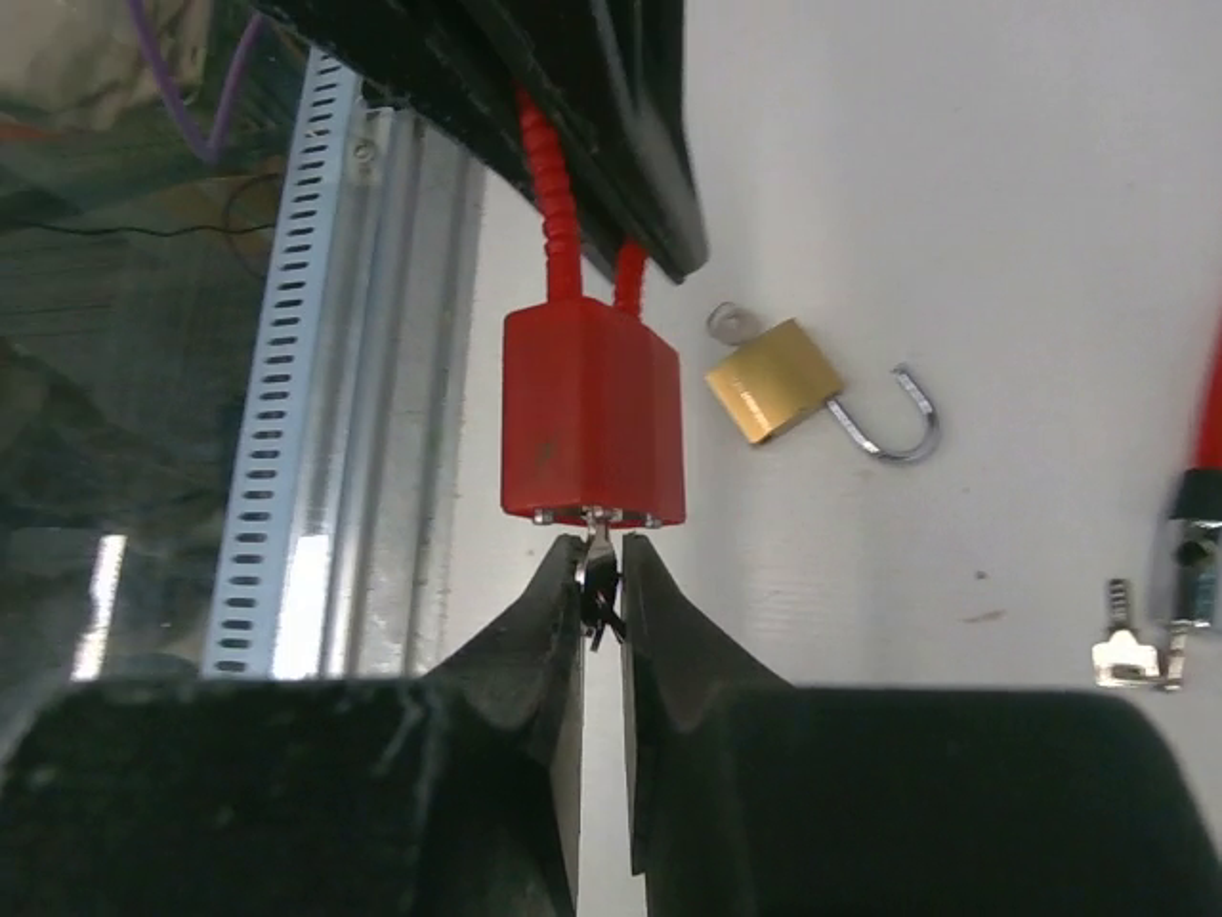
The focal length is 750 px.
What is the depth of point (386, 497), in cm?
37.0
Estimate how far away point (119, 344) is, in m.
0.44
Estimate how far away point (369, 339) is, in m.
0.40
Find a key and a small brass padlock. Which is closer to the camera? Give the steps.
Key: pixel (1127, 663), depth ≈ 27.5 cm
Small brass padlock: pixel (778, 377), depth ≈ 32.0 cm
Compare the depths: 27.5 < 32.0
Closer to the camera: key
